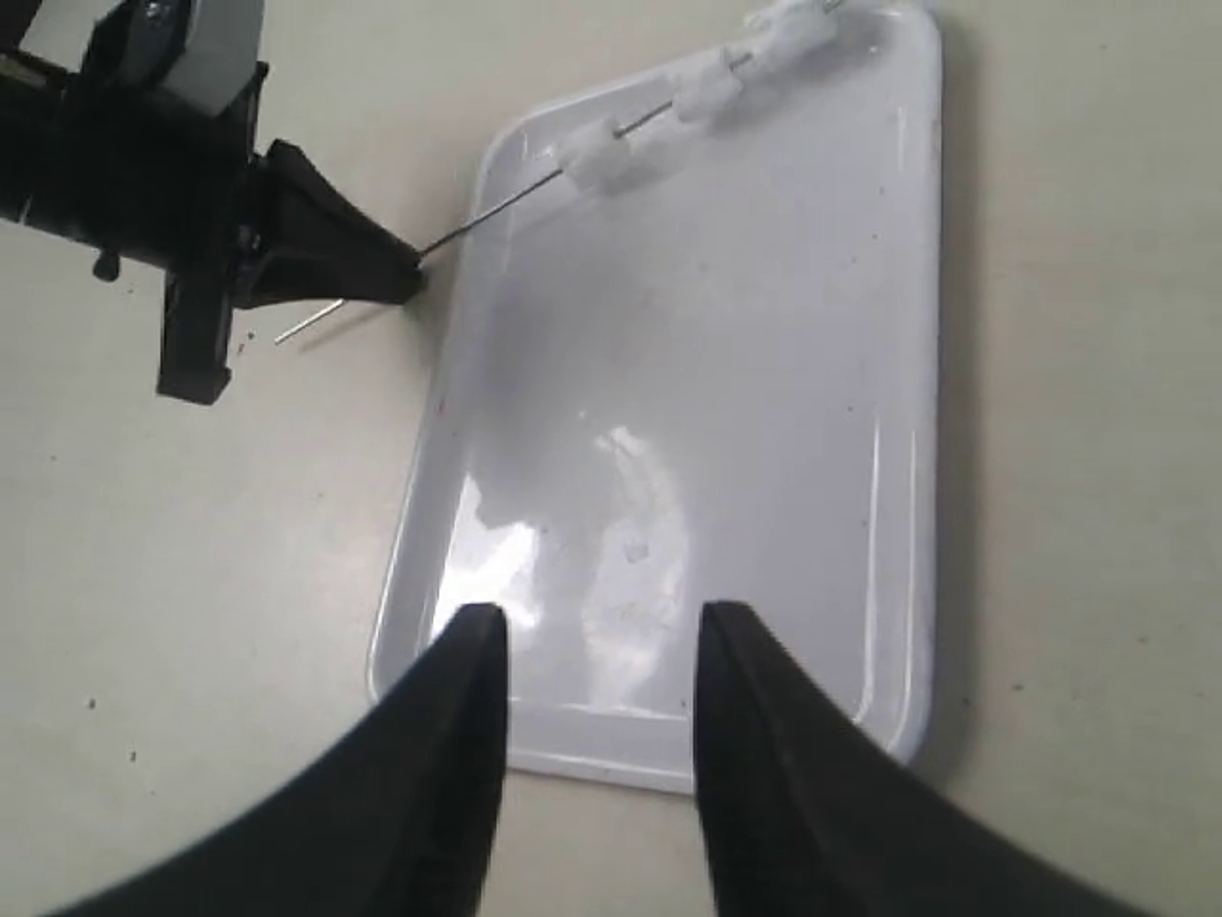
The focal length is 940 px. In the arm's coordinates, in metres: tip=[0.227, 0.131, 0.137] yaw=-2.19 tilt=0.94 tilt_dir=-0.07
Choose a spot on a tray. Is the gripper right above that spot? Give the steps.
Tray: at (684, 396)
Spot straight below the gripper: (943, 747)
Offset right in the picture ~ -0.071 m
Offset up in the picture ~ 0.113 m
Picture right, in the arm's axes = (cos(yaw), sin(yaw)) = (cos(-2.19), sin(-2.19)) = (-0.580, -0.814)
Picture up, in the arm's axes = (-sin(yaw), cos(yaw)) = (0.814, -0.580)
Move = offset right * picture right + offset up * picture up = -0.071 * (-0.580, -0.814) + 0.113 * (0.814, -0.580) = (0.133, -0.008) m
Goal = tip + move = (0.227, 0.131) + (0.133, -0.008) = (0.360, 0.123) m
Distance to move = sqrt(0.133**2 + (-0.008)**2) = 0.133 m
Lined up (within 0.02 m)? 0.133 >= 0.02, so no
